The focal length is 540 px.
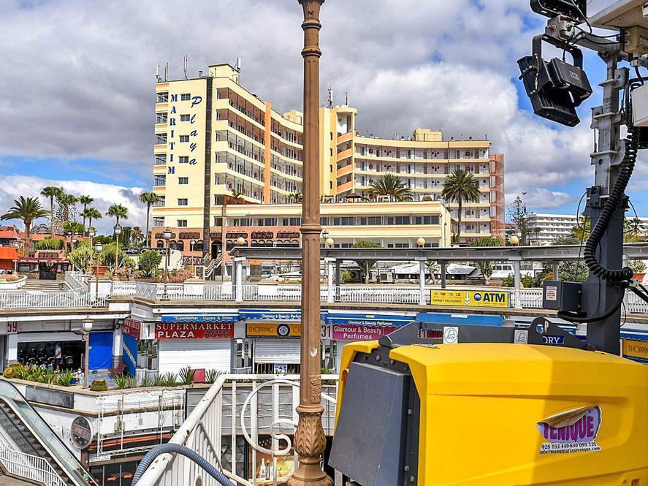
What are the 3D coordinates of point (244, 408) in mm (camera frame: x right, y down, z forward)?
(-711, 1487, 4833)

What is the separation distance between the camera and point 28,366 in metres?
24.9

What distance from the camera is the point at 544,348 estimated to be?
3746 mm

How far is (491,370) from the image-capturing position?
3.17 meters

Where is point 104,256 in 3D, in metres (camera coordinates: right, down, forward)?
(-21.21, 1.27, 52.78)

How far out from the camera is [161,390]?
20588 millimetres

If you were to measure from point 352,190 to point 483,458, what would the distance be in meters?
71.5

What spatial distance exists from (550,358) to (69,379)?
22.9 metres

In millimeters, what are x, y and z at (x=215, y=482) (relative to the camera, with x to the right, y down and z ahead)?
(-1016, 2243, 5056)

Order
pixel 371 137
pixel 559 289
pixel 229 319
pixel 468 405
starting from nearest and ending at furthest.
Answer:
pixel 468 405 < pixel 559 289 < pixel 229 319 < pixel 371 137

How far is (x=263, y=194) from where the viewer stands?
67.5 meters

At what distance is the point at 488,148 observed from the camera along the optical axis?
245 feet

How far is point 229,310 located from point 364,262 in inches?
494

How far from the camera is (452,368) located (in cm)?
308

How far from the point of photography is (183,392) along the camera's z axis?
20587 mm

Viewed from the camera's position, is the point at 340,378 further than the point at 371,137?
No

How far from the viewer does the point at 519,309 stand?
2227 cm

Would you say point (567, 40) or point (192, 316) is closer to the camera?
point (567, 40)

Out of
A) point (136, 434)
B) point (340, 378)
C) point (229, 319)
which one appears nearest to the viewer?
point (340, 378)

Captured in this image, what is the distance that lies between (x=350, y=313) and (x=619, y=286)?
20809mm

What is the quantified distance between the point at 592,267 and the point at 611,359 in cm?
126

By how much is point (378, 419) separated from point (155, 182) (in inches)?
2493

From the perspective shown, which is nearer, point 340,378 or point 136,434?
point 340,378
